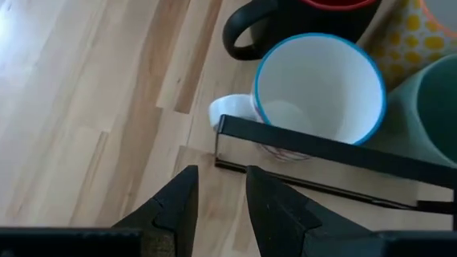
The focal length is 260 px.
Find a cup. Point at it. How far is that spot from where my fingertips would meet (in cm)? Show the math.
Where the fingertips would meet: at (226, 177), depth ≈ 11.0 cm
Cup: at (289, 10), depth ≈ 20.1 cm
Ahead = object depth - fingertip depth = 20.1 - 11.0 = 9.1 cm
Right of the fingertips ≈ 5.7 cm
Down from the fingertips ≈ -11.3 cm
Total distance = √(ahead² + right² + down²) = √(9.1² + 5.7² + (-11.3)²) = 15.6 cm
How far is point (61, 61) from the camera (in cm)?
35.0
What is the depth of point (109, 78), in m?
0.342
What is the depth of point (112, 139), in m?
0.320
